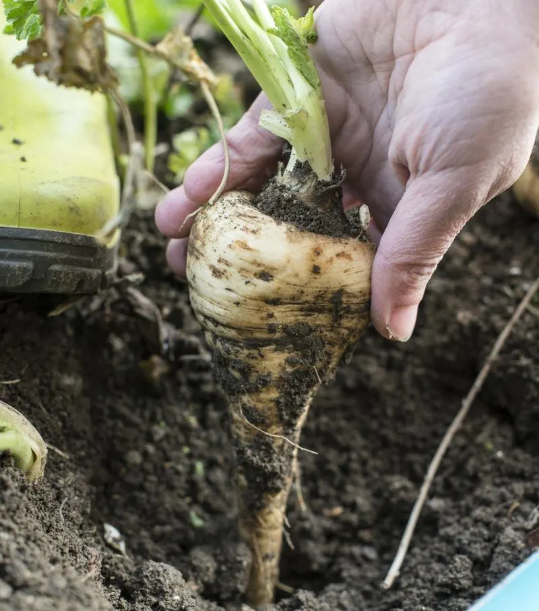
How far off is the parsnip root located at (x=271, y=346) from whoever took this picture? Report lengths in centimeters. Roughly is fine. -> 44 centimetres
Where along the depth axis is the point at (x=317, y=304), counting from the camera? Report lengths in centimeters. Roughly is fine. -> 43 centimetres
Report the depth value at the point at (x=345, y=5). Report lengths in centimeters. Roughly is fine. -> 46 centimetres
